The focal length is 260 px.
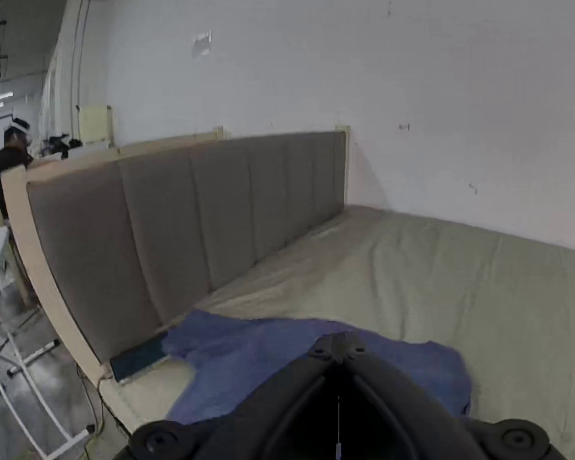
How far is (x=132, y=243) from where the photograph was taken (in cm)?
43.2

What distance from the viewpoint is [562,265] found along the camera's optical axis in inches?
21.53

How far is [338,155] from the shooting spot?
3.487 feet

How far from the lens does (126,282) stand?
16.82 inches

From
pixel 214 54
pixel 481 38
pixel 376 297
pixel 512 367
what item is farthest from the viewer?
pixel 214 54

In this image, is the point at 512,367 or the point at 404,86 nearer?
the point at 512,367

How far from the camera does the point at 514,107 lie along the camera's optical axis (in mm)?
664

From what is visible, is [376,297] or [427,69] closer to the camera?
[376,297]

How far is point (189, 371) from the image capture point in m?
0.396

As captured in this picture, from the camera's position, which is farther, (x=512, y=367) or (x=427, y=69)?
(x=427, y=69)

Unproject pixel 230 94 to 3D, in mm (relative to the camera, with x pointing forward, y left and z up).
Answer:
(1500, 390, 851)

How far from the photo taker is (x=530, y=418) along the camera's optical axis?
0.204 m

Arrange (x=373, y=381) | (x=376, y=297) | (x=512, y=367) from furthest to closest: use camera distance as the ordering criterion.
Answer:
1. (x=376, y=297)
2. (x=512, y=367)
3. (x=373, y=381)

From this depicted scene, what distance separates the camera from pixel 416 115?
932 mm

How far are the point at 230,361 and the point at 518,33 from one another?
139.0cm

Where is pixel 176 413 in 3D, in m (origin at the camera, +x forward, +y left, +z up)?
(0.313, 0.181, -0.272)

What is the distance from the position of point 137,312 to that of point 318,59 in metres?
1.259

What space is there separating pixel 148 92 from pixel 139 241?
2.388m

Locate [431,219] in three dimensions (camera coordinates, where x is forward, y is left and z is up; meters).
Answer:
(1.005, -0.619, 0.045)

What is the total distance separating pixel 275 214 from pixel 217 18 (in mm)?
1573

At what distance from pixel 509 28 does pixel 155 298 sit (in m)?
1.451

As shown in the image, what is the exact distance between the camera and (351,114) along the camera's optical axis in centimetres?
110.4

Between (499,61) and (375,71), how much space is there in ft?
1.784
